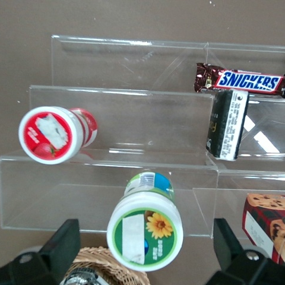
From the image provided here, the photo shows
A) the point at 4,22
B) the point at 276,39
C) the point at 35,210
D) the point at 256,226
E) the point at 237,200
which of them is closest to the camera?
the point at 256,226

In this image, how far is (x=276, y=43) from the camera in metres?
0.350

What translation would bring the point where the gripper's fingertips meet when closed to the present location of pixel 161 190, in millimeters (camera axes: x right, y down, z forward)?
(12, -13, 39)

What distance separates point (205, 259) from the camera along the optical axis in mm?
407

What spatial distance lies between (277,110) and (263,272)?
12.79 inches

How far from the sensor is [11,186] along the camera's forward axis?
0.270 meters

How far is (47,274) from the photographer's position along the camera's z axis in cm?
8.4

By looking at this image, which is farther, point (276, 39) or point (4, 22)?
point (4, 22)

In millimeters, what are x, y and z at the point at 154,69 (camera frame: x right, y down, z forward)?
(19, -118, 369)

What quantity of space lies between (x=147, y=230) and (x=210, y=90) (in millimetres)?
242

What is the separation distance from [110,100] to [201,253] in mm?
315

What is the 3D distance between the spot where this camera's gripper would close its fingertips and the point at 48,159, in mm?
120

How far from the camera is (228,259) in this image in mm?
103

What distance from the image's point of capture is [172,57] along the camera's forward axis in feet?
1.195

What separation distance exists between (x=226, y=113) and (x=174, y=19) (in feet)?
0.684

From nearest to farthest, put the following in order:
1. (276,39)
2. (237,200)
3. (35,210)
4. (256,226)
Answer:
(256,226), (237,200), (35,210), (276,39)

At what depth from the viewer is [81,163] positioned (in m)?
0.245

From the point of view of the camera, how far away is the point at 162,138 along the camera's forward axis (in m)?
0.382

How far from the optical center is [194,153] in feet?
1.248

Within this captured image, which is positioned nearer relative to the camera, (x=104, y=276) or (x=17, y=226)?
(x=17, y=226)

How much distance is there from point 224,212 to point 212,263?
0.202m

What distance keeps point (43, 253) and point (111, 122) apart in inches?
11.29

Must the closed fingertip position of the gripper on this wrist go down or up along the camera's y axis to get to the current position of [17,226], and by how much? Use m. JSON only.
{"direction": "down", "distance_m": 0.038}

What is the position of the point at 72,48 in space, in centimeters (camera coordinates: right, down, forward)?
(-11.1, -15.0, 37.4)

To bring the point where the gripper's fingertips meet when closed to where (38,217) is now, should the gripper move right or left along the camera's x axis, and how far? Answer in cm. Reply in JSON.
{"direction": "left", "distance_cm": 12.3}

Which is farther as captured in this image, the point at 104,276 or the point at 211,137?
the point at 104,276

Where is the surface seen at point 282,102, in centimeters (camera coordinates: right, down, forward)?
(22.2, -6.4, 34.4)
